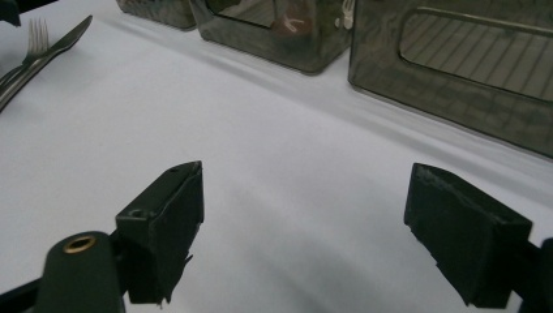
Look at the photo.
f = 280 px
Operator: Of the fork seen at column 31, row 44 and the spot at pixel column 538, row 39, which is a longer way from the camera?
Robot: fork seen at column 31, row 44
Operator: Say whether the spot at pixel column 378, row 264 sits closer to the lens than the spot at pixel column 234, row 149 does.
Robot: Yes.
Operator: Could you tell me how far apart the spot at pixel column 492, row 273 and the fork seen at column 31, row 44 really are in cm?
Robot: 45.4
Operator: Please report how much more distance separates the camera from the spot at pixel column 192, row 82 than from the spot at pixel column 492, row 273. In cm, please.
Robot: 17.9
